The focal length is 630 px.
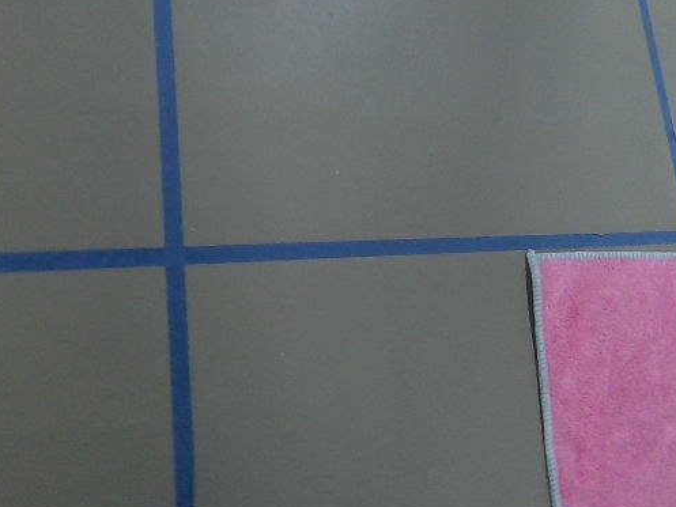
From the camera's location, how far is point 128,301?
317 millimetres

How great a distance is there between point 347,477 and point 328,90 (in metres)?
0.23

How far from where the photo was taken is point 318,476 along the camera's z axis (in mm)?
346

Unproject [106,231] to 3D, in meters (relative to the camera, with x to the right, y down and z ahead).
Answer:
(-0.118, -0.011, 0.318)

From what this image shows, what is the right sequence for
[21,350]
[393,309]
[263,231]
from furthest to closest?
[393,309]
[263,231]
[21,350]

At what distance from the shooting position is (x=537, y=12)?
1.557 feet

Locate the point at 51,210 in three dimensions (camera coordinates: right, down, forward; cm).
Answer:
(-14.2, -2.2, 30.8)

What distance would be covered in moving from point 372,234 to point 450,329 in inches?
3.08

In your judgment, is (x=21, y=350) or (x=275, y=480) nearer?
(x=21, y=350)

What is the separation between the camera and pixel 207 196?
0.34m

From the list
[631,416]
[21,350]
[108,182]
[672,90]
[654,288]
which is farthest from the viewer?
[672,90]

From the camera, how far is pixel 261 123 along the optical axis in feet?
1.20

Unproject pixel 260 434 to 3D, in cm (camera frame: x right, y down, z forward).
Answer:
(-4.1, 9.6, 33.5)

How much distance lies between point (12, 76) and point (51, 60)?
2.1 cm

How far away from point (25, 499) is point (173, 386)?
0.08m

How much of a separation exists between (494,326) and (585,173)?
144 millimetres

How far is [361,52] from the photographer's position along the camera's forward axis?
1.320ft

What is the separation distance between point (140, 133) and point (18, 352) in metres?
0.13

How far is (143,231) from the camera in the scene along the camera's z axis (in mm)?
326

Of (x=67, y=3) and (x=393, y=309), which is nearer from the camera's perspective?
(x=67, y=3)

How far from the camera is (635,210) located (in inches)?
19.05

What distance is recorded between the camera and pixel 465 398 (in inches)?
15.52
